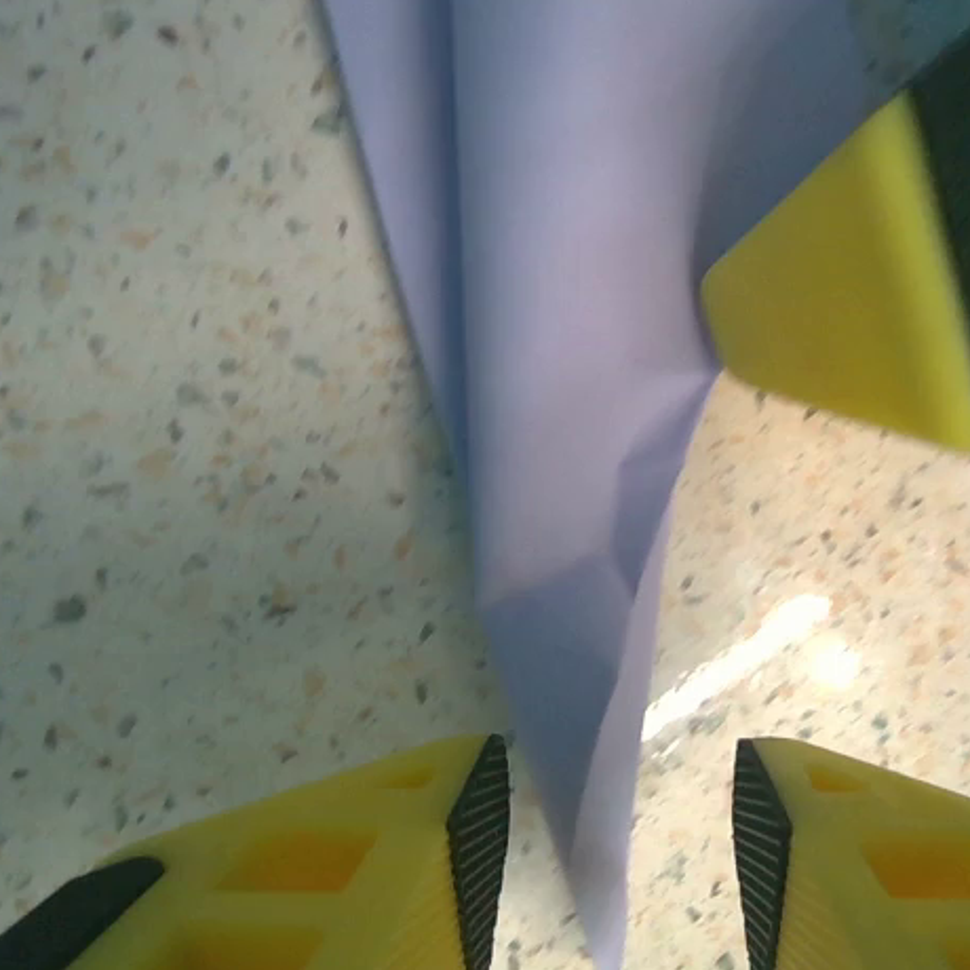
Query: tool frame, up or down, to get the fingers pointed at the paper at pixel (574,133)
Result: Shift up.
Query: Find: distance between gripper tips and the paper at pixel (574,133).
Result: Around 87 millimeters to the paper at pixel (574,133).
